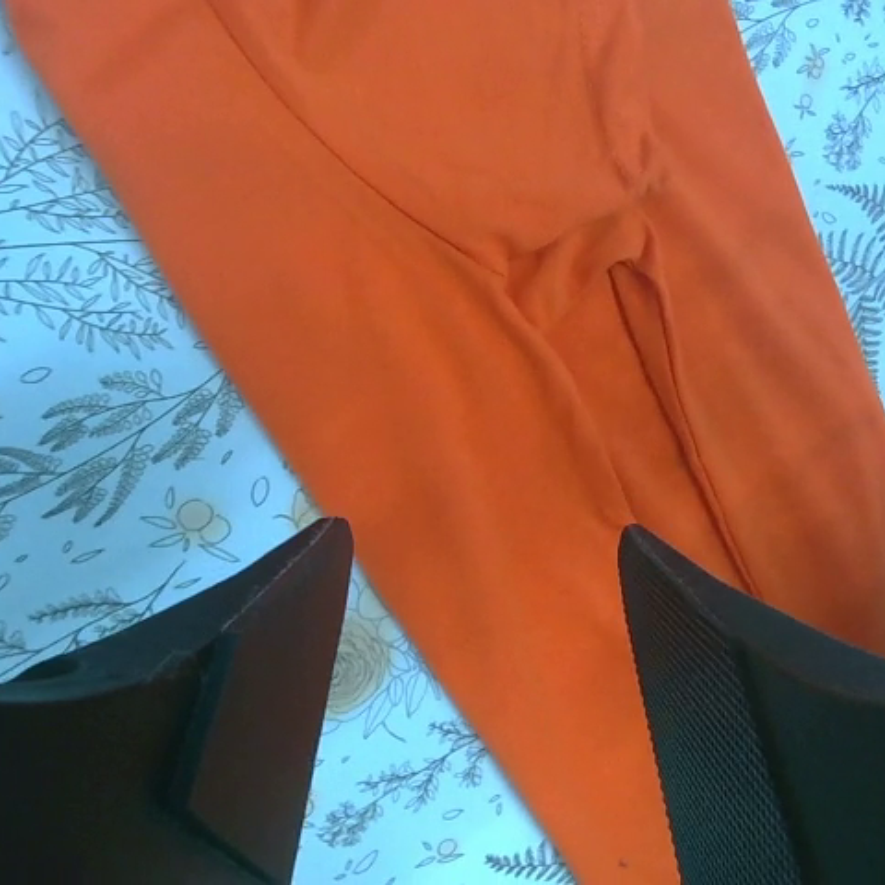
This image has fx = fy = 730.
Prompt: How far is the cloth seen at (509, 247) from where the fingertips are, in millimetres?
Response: 128 mm

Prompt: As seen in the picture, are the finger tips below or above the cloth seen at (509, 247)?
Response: below

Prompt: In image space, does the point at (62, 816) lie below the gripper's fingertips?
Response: yes

